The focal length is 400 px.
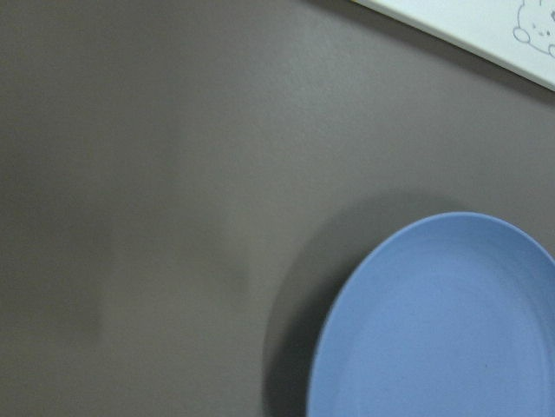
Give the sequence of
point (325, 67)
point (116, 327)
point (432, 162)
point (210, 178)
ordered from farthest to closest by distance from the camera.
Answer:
point (432, 162), point (325, 67), point (210, 178), point (116, 327)

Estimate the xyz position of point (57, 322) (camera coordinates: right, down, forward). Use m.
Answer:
(-0.102, 0.052, 0.187)

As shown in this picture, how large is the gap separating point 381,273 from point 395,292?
1.8cm

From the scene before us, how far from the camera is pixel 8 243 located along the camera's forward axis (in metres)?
0.184

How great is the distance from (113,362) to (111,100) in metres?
0.130

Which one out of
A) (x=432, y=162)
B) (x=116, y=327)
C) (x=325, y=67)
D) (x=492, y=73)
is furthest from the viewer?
(x=492, y=73)

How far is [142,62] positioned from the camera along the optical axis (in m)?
0.214

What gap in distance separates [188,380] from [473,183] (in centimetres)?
22.6

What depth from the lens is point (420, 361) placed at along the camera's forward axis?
0.251m

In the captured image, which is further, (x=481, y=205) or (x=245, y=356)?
(x=481, y=205)

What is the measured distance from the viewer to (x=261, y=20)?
0.240 meters

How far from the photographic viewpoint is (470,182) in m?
0.284

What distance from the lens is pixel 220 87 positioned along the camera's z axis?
0.745 feet

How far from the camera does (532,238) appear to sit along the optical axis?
0.299 meters

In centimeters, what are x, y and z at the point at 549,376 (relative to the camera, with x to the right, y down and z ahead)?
(19.6, 11.9, 28.9)

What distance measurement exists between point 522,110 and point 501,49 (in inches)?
1.95

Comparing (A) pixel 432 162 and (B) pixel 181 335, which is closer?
(B) pixel 181 335

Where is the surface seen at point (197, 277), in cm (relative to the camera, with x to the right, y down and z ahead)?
(-4.2, 3.5, 21.1)

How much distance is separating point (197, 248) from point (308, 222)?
6.6cm

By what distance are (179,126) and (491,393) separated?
263 mm

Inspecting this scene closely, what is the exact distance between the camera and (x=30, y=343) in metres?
0.182

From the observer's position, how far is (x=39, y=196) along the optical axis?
0.624 feet

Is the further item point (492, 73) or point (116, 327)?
point (492, 73)
